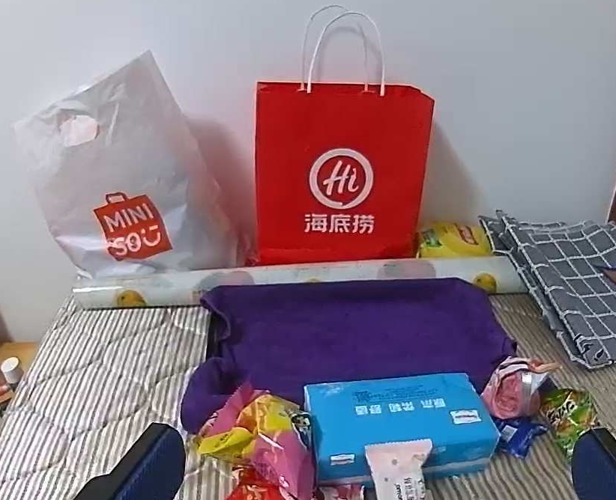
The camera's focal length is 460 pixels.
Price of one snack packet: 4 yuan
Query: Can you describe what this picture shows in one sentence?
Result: A white plastic bag and a red paper bag stand against a pale wall behind a purple cloth, a blue tissue-style pack and several colourful snack packets on a striped quilted surface.
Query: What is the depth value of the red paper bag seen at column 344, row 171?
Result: about 23.8 inches
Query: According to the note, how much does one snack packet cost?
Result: One snack packet costs 4 yuan.
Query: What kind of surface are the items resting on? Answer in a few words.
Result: A striped, quilted mattress-like surface
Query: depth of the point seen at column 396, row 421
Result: about 13.8 inches
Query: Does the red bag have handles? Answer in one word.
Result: Yes
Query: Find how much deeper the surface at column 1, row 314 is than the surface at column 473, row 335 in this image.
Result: about 10.0 inches
